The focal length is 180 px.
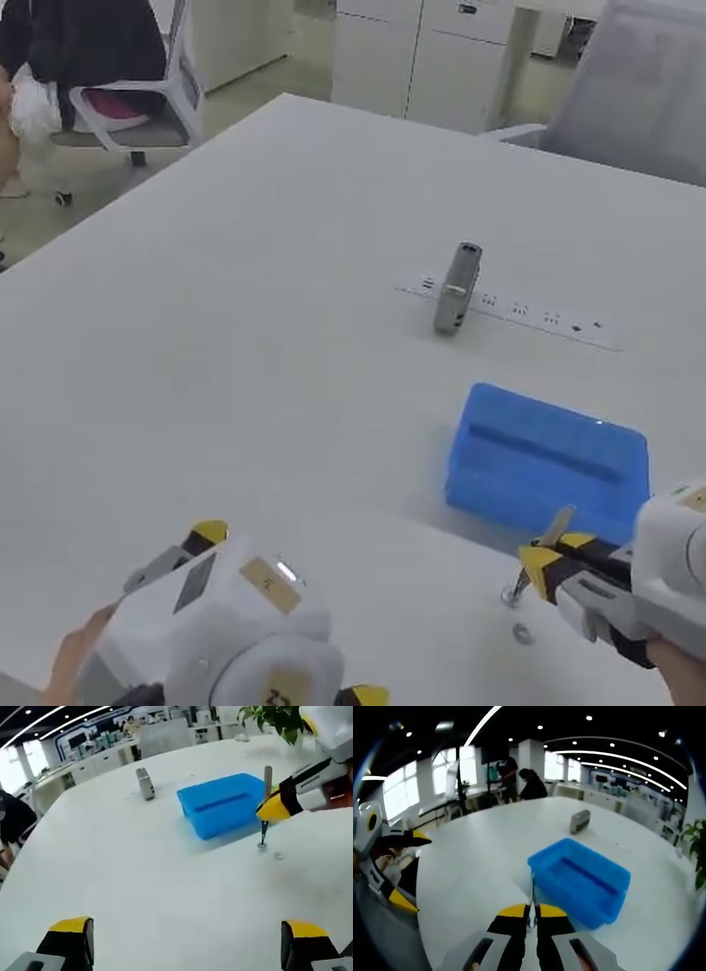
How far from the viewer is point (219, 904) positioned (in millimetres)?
210

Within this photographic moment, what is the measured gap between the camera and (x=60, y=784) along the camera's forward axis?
2900 mm

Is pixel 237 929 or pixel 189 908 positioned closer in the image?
pixel 237 929

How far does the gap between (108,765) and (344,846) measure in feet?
8.76

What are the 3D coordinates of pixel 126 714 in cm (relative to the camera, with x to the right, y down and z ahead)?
(-151.9, -354.9, 420.7)

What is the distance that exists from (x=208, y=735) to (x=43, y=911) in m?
4.24

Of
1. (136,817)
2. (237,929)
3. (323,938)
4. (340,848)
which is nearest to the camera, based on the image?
(323,938)

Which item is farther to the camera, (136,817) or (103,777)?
(103,777)

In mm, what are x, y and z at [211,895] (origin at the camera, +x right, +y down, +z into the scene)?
(44, 74, 222)

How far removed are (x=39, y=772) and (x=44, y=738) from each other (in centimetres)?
128.6

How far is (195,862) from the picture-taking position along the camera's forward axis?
0.28 m

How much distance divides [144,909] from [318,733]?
0.29 meters

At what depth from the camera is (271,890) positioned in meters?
0.20

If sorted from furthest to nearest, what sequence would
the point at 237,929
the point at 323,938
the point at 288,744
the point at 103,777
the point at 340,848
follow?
the point at 103,777
the point at 288,744
the point at 340,848
the point at 237,929
the point at 323,938

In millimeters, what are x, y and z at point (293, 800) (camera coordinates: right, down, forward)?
(131, -42, 169)

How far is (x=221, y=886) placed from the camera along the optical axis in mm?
230

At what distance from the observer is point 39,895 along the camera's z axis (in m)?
0.29

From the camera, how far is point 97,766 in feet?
7.46

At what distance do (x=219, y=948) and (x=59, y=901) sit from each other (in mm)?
277

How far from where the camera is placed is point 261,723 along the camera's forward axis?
601 mm

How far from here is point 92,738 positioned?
4460 millimetres

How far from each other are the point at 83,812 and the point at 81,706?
531.6 centimetres
